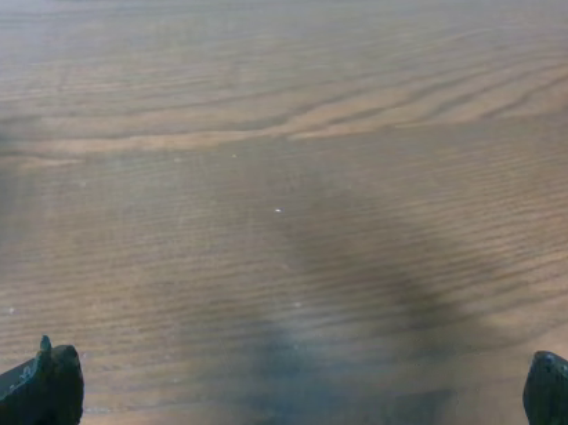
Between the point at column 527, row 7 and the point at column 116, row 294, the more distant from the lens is the point at column 527, row 7.
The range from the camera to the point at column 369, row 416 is 0.197 metres.
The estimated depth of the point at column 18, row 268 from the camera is 0.252 metres.
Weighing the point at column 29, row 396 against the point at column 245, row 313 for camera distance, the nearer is the point at column 29, row 396.
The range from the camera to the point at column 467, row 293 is 0.233 metres.
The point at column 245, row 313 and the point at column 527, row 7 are 0.403 metres apart.
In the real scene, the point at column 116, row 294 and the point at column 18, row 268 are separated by 0.061 metres, point to point.
